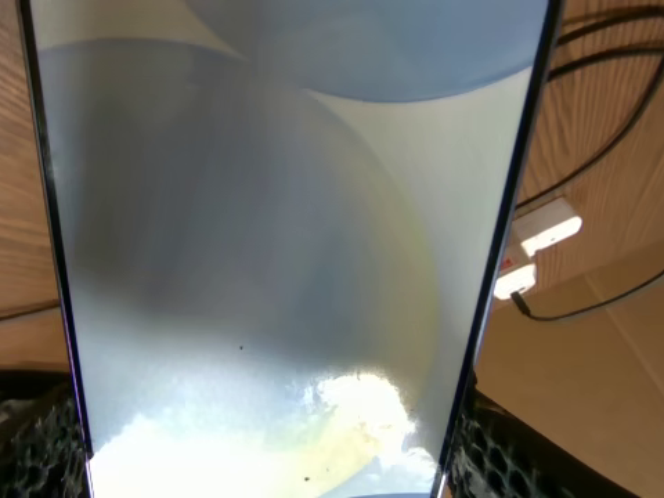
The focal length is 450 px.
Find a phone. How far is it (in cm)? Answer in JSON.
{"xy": [284, 137], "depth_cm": 6.9}
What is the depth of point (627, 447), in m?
0.654
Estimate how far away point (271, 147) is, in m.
0.069
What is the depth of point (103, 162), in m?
0.070
